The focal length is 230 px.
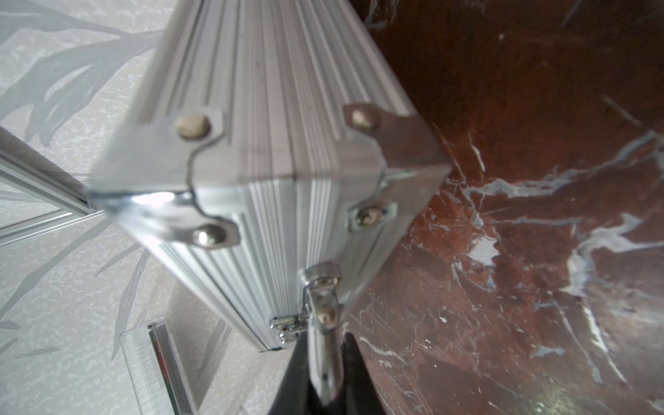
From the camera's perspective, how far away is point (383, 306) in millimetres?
266

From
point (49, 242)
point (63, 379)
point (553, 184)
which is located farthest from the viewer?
point (49, 242)

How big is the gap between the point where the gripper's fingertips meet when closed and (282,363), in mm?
663

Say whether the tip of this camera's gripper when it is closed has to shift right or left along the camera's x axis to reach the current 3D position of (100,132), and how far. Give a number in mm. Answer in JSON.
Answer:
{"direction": "left", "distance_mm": 416}

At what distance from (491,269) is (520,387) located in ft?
0.257

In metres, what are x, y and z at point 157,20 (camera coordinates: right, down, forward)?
(-0.231, -0.243, 0.322)

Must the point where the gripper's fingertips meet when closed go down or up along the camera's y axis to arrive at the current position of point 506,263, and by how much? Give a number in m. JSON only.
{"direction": "up", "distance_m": 0.022}

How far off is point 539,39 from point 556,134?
0.111 feet

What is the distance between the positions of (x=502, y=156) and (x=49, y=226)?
858 mm

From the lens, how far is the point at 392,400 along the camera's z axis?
343 millimetres

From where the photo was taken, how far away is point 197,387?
577mm

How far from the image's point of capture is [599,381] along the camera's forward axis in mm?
110

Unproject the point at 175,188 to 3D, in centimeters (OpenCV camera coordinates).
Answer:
(-2.4, -0.3, 3.7)

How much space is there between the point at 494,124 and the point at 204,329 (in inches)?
28.34

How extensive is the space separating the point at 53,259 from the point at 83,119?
0.382 m

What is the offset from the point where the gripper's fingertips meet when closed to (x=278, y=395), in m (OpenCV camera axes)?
(-0.013, -0.003, -0.031)

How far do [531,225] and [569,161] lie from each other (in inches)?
1.24

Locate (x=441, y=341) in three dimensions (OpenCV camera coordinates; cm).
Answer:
(10.0, 10.6, 19.9)

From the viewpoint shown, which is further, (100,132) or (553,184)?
(100,132)

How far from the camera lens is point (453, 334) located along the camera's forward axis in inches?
7.22

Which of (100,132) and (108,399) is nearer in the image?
(100,132)

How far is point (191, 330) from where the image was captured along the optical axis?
603mm

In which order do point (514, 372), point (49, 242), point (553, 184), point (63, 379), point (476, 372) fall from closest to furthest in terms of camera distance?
point (553, 184) → point (514, 372) → point (476, 372) → point (63, 379) → point (49, 242)

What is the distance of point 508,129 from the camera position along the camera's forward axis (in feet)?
0.346

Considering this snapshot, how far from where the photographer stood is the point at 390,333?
0.275 meters

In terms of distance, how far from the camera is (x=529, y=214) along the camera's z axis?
0.110m

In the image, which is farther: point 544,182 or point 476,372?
point 476,372
